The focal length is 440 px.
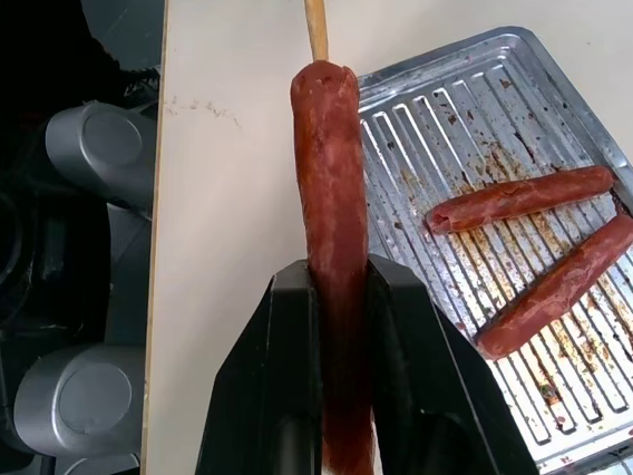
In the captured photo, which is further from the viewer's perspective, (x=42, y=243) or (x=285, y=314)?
(x=42, y=243)

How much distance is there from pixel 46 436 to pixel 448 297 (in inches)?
12.28

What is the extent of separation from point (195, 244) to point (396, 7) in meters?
0.197

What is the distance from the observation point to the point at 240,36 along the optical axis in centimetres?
27.5

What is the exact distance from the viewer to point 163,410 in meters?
0.210

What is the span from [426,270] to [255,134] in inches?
4.84

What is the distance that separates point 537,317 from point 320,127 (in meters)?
0.155

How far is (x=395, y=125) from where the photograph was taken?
0.790ft

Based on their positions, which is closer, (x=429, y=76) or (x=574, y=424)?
(x=574, y=424)

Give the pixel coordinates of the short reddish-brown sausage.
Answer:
[332,246]

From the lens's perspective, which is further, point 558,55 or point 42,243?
point 42,243

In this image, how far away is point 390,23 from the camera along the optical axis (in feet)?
0.905

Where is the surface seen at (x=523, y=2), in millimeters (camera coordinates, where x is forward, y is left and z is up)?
(262, -126, 143)

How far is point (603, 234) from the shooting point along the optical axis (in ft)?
0.654

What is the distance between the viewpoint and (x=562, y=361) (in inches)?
8.01

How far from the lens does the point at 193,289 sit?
227mm

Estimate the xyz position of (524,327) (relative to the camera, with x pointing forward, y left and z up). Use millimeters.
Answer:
(194, -93, -40)

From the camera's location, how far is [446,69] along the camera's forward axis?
246mm
